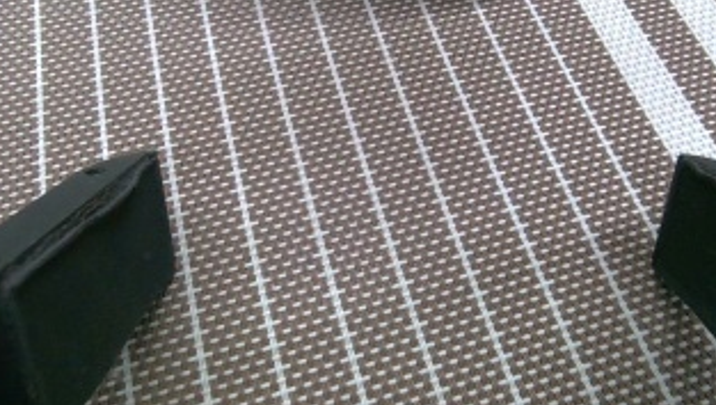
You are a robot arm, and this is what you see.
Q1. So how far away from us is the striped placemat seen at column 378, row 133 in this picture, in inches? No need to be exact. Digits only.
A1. 4

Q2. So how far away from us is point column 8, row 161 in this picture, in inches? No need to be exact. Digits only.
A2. 4

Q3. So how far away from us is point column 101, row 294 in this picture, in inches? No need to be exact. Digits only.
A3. 3

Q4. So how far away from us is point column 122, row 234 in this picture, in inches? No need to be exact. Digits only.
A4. 3

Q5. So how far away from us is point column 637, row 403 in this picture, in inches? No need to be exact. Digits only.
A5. 3

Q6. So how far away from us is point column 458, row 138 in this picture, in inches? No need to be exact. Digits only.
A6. 4

